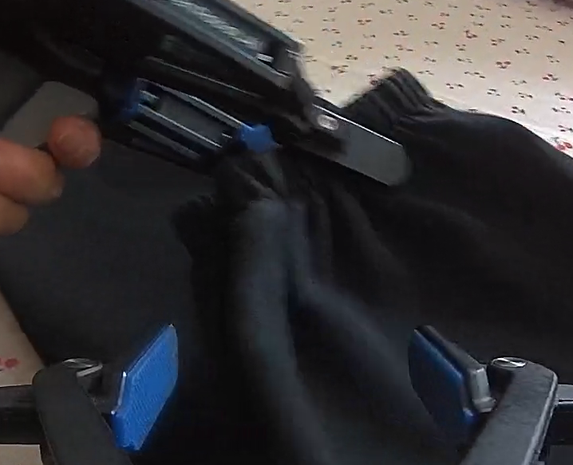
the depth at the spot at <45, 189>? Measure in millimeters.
Depth: 183 millimeters.
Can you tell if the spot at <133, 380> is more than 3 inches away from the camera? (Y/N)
Y
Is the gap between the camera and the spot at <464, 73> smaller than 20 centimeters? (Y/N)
N
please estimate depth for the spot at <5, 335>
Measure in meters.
Close to 0.250 meters.
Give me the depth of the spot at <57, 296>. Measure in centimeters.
Approximately 25.2 centimeters.
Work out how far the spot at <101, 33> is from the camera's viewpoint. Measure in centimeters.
It's about 16.8 centimeters away.
